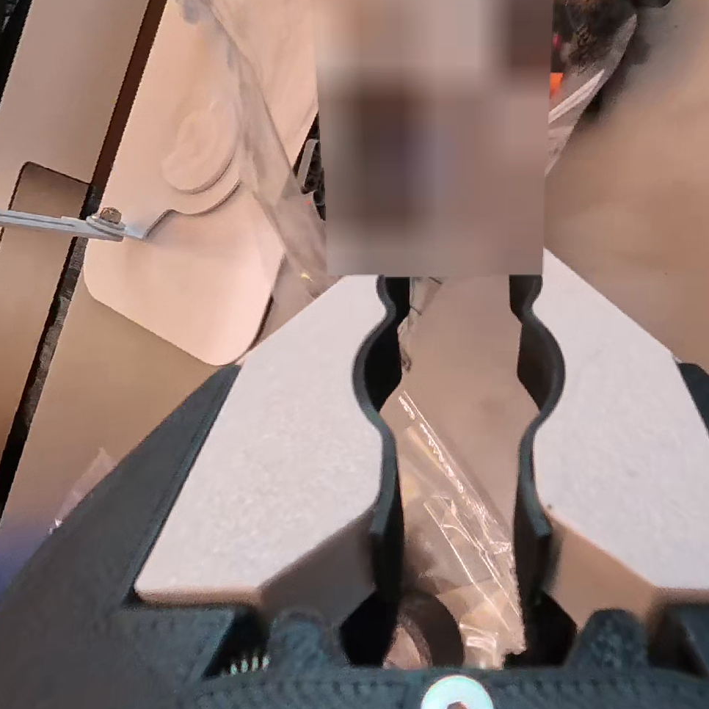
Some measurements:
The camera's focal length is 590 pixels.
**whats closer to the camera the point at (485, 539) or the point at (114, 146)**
The point at (485, 539).

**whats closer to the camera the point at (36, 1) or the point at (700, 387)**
The point at (700, 387).

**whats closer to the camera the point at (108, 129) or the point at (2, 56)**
The point at (108, 129).

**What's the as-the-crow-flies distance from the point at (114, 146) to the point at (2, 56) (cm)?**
103.3 cm.

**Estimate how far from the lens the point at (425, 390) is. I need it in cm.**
25.8 cm.

